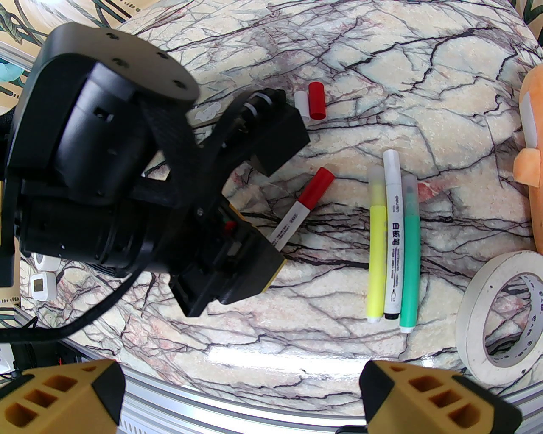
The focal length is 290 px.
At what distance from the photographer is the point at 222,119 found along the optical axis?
15.6 centimetres

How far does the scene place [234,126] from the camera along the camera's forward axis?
0.164m

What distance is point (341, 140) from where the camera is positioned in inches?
9.99

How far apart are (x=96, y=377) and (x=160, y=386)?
0.946 ft

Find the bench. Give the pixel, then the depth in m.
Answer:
(446,64), 0.208 m

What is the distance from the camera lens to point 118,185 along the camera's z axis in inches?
4.27

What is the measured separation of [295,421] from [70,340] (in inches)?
15.87

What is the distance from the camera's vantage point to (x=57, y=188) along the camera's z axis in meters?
0.101

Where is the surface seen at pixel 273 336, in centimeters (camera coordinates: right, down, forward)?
(2.7, 11.0, 25.4)

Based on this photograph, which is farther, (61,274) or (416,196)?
(61,274)

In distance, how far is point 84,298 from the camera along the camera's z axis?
1.275ft

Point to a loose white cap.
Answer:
(301, 104)

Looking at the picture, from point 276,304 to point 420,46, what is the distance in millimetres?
323

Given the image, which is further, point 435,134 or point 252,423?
point 252,423

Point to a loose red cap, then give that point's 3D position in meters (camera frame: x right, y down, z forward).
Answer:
[317,100], at (0.071, -0.117, 0.255)

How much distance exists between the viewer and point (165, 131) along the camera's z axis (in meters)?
0.095

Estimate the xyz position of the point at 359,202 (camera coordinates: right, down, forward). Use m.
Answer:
(0.101, -0.015, 0.239)

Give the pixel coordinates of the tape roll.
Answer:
(496, 313)

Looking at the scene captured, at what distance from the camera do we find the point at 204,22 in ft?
1.216

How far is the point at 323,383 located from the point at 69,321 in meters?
0.423

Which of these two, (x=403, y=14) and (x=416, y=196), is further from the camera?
(x=403, y=14)
